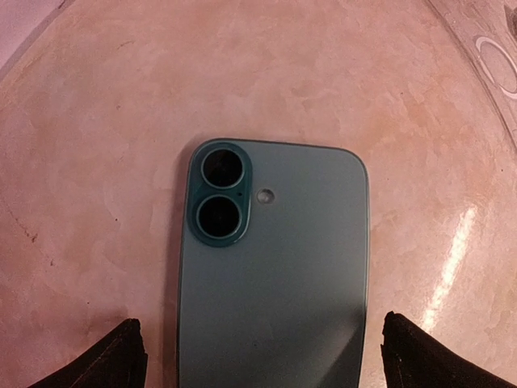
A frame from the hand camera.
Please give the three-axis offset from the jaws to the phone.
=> 4 mm to the right, 17 mm up and 13 mm forward
